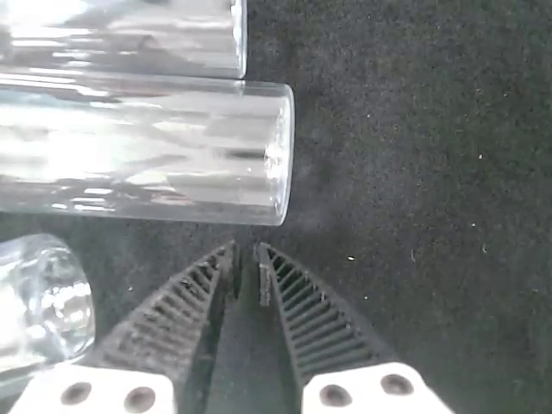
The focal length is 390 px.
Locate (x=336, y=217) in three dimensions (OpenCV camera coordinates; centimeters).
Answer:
(2.4, 0.5, 14.2)

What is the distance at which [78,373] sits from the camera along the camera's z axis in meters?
0.08

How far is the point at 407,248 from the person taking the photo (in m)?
0.14

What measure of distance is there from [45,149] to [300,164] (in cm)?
8.3

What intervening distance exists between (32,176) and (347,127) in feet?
0.35

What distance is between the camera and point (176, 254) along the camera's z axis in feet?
0.44

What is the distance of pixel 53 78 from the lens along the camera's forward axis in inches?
5.05

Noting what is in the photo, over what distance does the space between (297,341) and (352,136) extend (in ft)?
0.27

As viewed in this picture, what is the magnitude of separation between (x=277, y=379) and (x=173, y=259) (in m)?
0.06

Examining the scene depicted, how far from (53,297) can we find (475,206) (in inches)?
5.88

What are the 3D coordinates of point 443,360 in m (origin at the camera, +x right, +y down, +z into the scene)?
(0.062, 0.056, 0.142)

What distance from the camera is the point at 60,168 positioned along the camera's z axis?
122mm

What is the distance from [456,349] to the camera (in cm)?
14.2

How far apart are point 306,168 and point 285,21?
0.180 ft

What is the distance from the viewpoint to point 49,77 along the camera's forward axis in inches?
5.06

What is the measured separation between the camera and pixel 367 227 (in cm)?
14.2

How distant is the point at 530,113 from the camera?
0.15 metres

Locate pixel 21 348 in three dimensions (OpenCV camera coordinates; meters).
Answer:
(-0.079, 0.046, 0.124)
